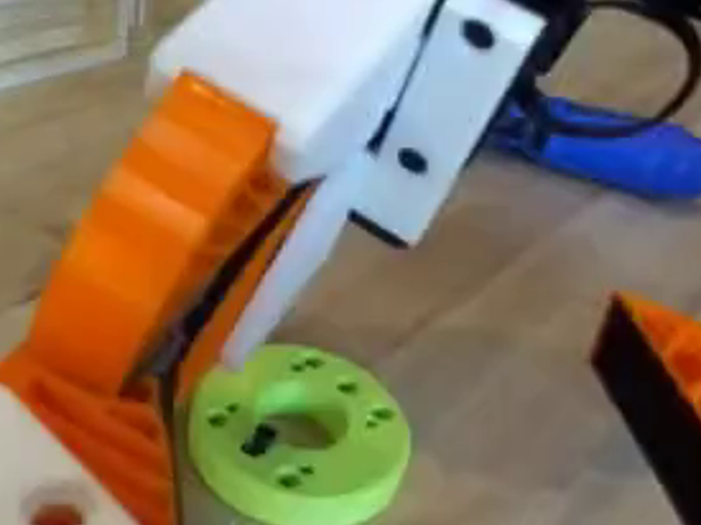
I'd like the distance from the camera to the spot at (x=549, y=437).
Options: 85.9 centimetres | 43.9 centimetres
43.9 centimetres
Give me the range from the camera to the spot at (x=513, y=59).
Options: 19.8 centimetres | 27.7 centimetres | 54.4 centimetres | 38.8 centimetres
19.8 centimetres
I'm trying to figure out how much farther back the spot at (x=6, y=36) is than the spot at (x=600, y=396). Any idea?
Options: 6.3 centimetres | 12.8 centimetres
12.8 centimetres
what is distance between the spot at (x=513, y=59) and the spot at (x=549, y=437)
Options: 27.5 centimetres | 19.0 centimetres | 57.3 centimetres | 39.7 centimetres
27.5 centimetres
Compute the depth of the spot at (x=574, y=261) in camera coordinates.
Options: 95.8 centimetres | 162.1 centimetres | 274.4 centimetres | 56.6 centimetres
56.6 centimetres
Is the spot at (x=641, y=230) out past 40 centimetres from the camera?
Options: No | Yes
Yes
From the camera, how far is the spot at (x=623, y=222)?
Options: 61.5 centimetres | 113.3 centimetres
61.5 centimetres
